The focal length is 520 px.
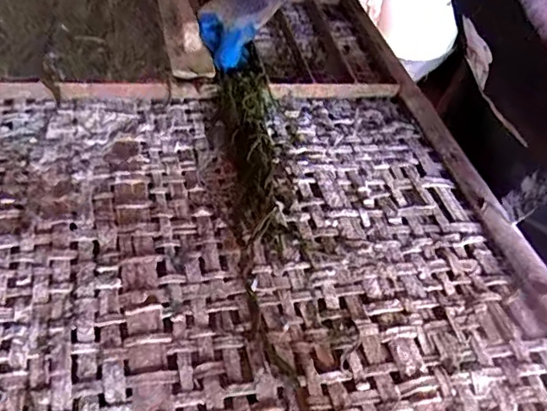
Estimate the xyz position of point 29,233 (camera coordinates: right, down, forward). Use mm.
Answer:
(-207, 24, 444)

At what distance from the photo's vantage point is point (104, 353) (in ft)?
1.255

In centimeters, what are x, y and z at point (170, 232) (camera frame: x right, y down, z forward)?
(-9.2, 2.5, 46.9)

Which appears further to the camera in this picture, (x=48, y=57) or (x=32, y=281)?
(x=48, y=57)

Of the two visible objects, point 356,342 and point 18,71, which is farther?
point 18,71

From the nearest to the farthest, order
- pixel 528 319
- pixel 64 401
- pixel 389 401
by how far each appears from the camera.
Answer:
pixel 64 401
pixel 389 401
pixel 528 319

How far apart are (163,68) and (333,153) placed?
216mm

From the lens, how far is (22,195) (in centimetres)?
48.1

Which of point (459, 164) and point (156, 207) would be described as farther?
point (459, 164)

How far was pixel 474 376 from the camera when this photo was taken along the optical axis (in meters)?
0.421

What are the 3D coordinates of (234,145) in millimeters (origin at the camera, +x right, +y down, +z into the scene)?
(-43, -65, 568)

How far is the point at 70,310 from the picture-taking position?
0.402 meters

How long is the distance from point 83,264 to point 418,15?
128.5cm

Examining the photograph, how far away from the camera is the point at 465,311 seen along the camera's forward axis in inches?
18.14

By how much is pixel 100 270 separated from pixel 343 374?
0.211 m

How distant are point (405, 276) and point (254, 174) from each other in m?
0.179

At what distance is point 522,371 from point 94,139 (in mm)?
455

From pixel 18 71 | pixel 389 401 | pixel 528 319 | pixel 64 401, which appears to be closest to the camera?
pixel 64 401

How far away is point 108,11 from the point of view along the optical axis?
25.22 inches

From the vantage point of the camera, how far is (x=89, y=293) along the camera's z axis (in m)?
0.414

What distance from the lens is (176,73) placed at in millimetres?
600

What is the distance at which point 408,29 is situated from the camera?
1.452 meters

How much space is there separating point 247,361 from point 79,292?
0.143 m
